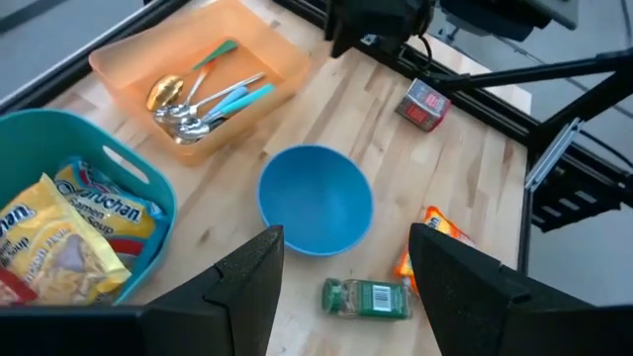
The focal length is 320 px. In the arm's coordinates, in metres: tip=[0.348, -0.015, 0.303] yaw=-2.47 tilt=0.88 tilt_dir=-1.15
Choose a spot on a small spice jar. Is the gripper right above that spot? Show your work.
Small spice jar: at (354, 298)
Going straight down, the gripper lands at: (252, 318)
Offset right in the image ≈ 0.113 m
Offset up in the image ≈ 0.022 m
Image right, in the arm's axes = (cos(yaw), sin(yaw)) = (cos(-2.47), sin(-2.47)) = (-0.783, -0.622)
Image up, in the arm's axes = (-sin(yaw), cos(yaw)) = (0.622, -0.783)
Move = offset right × image right + offset up × image up = 0.113 × (-0.783, -0.622) + 0.022 × (0.622, -0.783) = (-0.075, -0.088) m
Goal = tip + move = (0.348, -0.015) + (-0.075, -0.088) = (0.273, -0.103) m
Length of the move = √((-0.075)² + (-0.088)²) = 0.116 m
Lined up (within 0.02 m)? 0.116 ≥ 0.02, so no
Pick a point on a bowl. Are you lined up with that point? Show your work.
Bowl: at (315, 199)
Going straight down, the gripper lands at: (252, 318)
Offset right in the image ≈ 0.073 m
Offset up in the image ≈ 0.161 m
Image right, in the arm's axes = (cos(yaw), sin(yaw)) = (cos(-2.47), sin(-2.47)) = (-0.783, -0.622)
Image up, in the arm's axes = (-sin(yaw), cos(yaw)) = (0.622, -0.783)
Move = offset right × image right + offset up × image up = 0.073 × (-0.783, -0.622) + 0.161 × (0.622, -0.783) = (0.043, -0.171) m
Goal = tip + move = (0.348, -0.015) + (0.043, -0.171) = (0.391, -0.186) m
Length of the move = √(0.043² + (-0.171)²) = 0.176 m
Lined up (within 0.02 m)? 0.176 ≥ 0.02, so no
